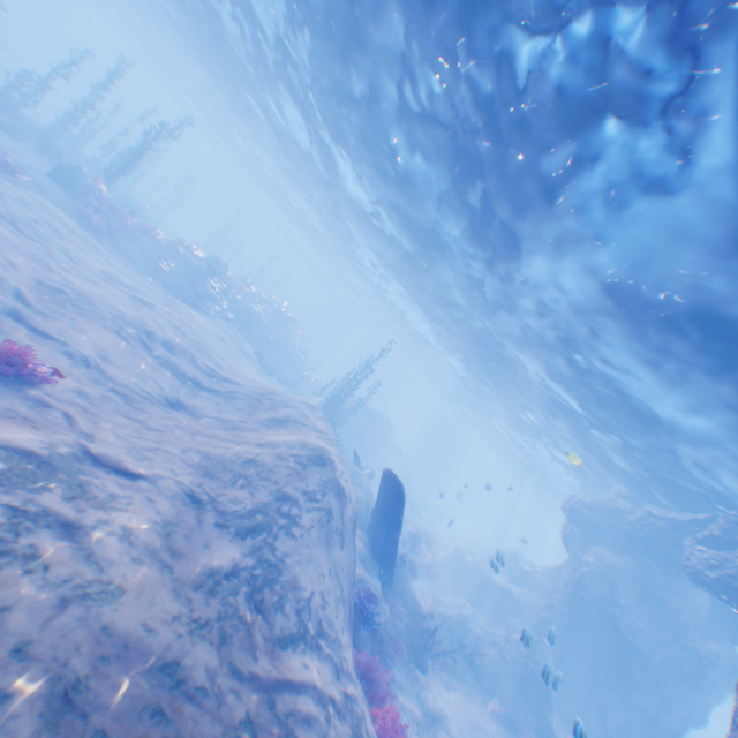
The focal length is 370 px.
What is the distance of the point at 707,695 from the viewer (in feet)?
57.7

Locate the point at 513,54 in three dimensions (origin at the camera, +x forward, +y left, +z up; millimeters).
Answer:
(8219, -3223, 6999)

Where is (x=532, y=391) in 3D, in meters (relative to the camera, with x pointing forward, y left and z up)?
(23.19, -10.25, -1.41)

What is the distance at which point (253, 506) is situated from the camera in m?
7.24

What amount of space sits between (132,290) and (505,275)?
1618cm

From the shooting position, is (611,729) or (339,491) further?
(611,729)

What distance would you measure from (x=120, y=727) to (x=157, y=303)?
16.3 metres

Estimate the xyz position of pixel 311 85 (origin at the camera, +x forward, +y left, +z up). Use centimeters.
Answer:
(1700, 263, 1304)

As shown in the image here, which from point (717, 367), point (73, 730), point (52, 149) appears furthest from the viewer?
point (52, 149)

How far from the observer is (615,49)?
21.8 ft

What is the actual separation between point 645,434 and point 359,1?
61.7 feet

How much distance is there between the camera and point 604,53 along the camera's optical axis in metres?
6.81

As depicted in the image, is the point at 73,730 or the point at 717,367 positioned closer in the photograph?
the point at 73,730

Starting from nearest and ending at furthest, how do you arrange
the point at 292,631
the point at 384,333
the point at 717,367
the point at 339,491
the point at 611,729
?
the point at 292,631 < the point at 339,491 < the point at 717,367 < the point at 611,729 < the point at 384,333

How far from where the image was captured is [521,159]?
10.2 metres

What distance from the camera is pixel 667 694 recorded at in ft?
55.9

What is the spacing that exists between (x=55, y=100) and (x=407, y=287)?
5746 cm

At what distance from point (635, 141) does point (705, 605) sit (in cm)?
2075

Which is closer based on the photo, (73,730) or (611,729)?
(73,730)

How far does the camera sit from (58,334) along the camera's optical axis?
9359 mm

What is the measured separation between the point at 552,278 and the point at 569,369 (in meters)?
5.85

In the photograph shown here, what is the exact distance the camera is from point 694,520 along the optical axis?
16297 millimetres

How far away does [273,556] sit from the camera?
6.64 meters
